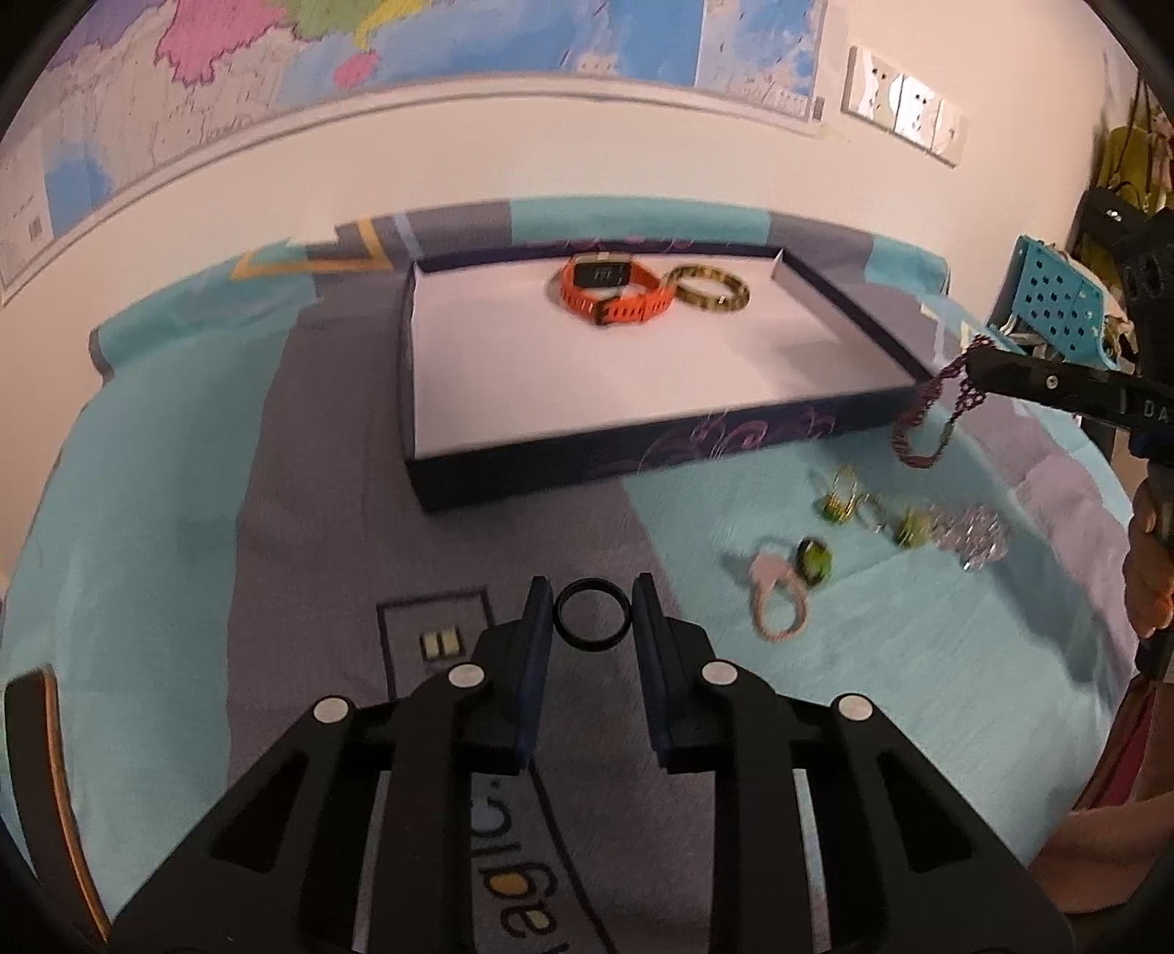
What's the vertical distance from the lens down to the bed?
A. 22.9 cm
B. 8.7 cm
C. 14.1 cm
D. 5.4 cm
C. 14.1 cm

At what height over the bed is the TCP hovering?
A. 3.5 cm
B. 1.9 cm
B. 1.9 cm

